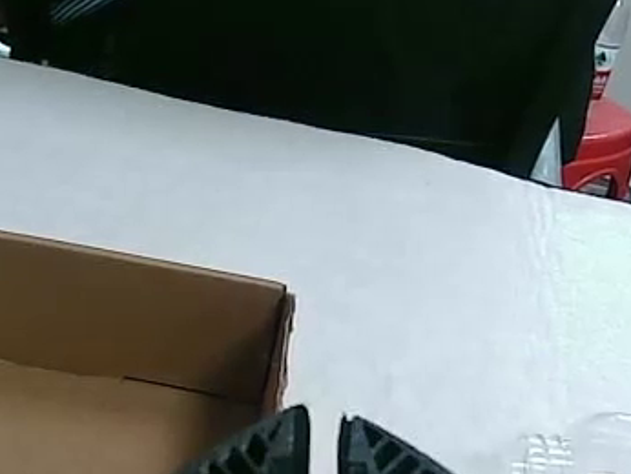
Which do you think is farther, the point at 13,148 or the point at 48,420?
the point at 13,148

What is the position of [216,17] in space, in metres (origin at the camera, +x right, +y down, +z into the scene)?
(-0.071, -0.158, 0.621)

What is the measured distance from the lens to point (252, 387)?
281 mm

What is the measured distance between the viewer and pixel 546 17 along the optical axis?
0.565m

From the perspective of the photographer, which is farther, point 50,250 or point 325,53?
point 325,53

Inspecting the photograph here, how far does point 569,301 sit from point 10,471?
0.245m

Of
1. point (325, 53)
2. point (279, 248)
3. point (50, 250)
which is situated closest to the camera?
point (50, 250)

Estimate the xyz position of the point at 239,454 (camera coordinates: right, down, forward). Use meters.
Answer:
(-0.011, 0.033, 0.121)

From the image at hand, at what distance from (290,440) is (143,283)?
0.144 metres

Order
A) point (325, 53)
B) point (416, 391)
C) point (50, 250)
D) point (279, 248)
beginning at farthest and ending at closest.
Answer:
point (325, 53) → point (279, 248) → point (416, 391) → point (50, 250)

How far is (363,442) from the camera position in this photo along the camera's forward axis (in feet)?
0.413

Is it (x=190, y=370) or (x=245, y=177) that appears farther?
(x=245, y=177)

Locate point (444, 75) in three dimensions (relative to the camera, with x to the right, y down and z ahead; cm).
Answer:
(9.6, -11.9, 61.9)

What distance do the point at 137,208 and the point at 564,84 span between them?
363 mm

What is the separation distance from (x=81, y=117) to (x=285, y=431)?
1.116 ft

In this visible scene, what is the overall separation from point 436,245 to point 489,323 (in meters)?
0.058

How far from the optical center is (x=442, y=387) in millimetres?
308

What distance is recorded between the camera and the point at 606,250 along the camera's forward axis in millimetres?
413

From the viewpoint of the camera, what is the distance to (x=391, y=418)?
0.953 feet

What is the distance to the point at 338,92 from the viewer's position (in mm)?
642

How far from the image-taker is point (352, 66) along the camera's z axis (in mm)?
623

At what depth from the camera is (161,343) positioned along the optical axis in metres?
0.274

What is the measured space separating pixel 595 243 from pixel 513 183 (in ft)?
0.200
